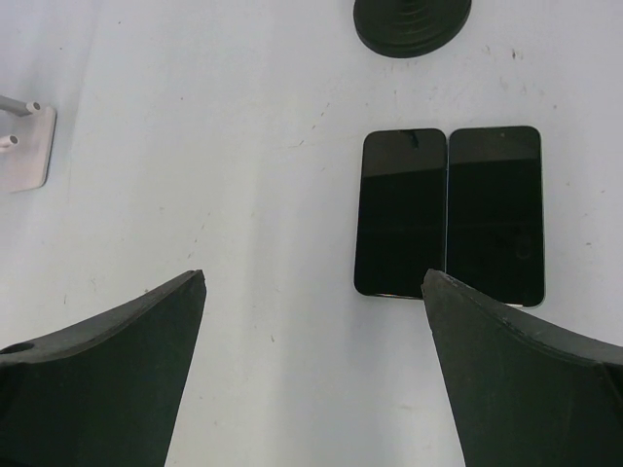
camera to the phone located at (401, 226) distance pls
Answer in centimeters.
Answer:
around 31.5 centimeters
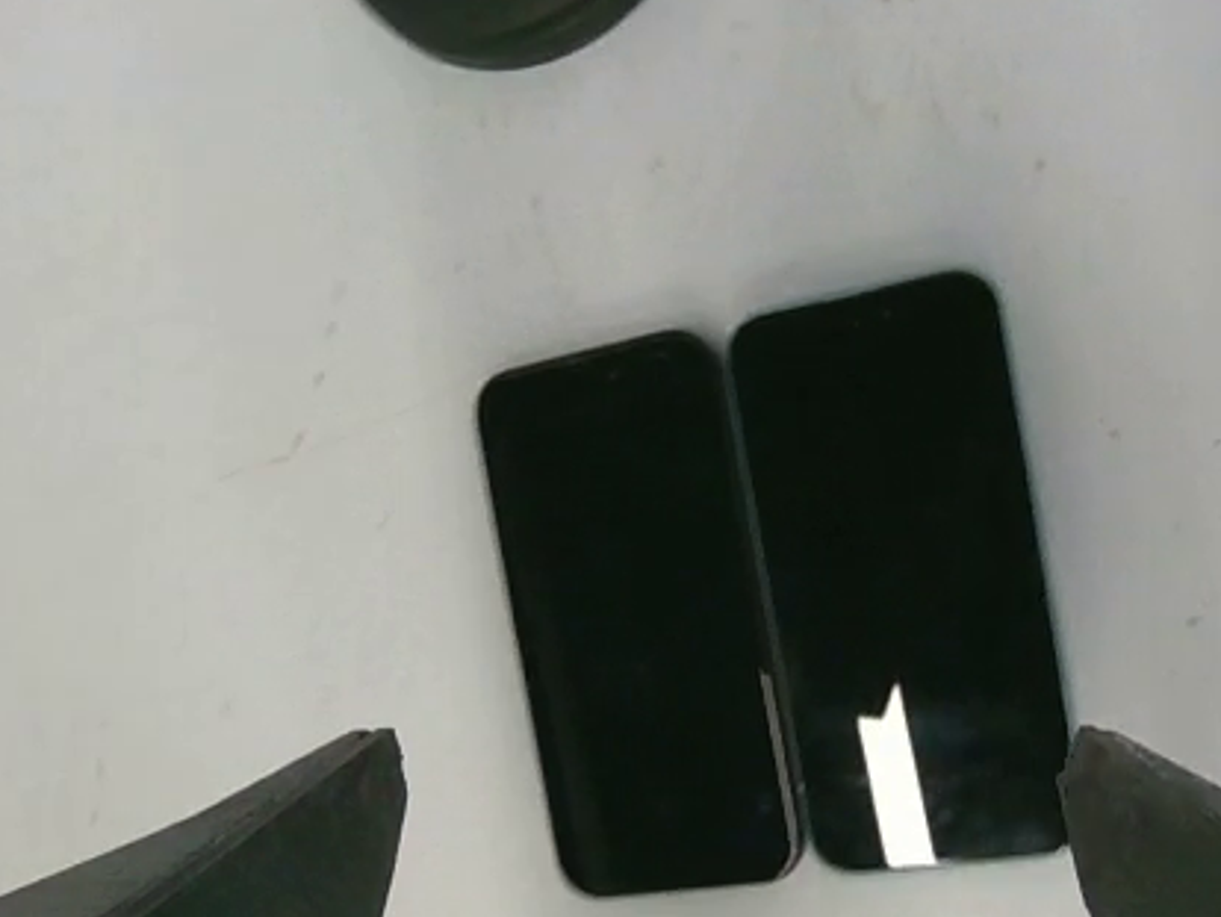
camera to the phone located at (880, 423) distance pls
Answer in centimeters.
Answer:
around 28.5 centimeters
